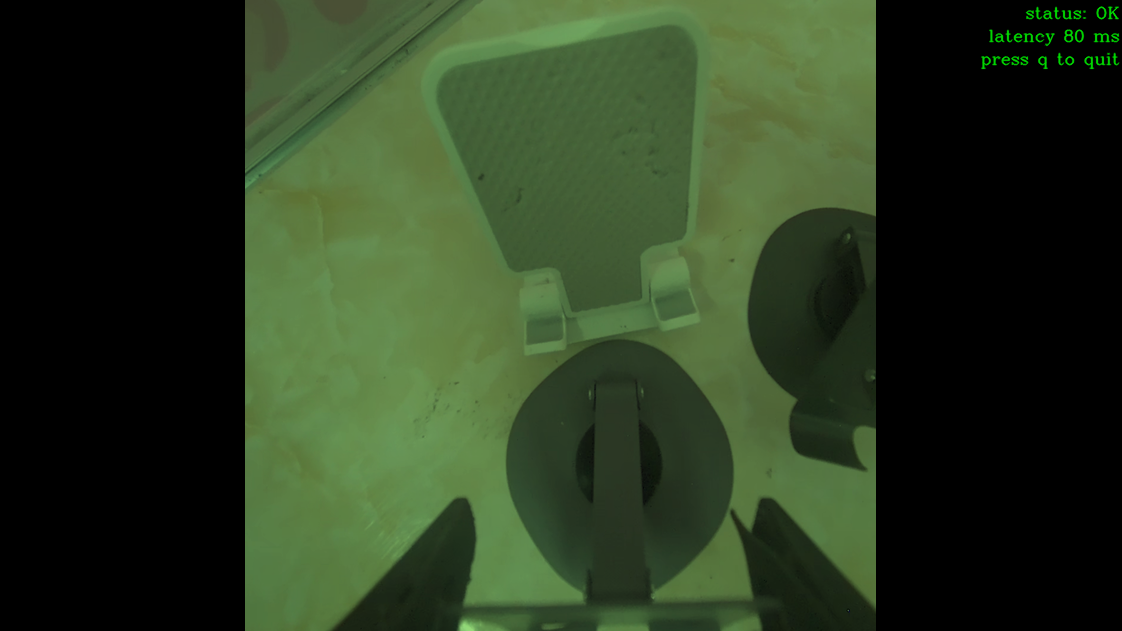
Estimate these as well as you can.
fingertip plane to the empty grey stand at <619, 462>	1.0 inches
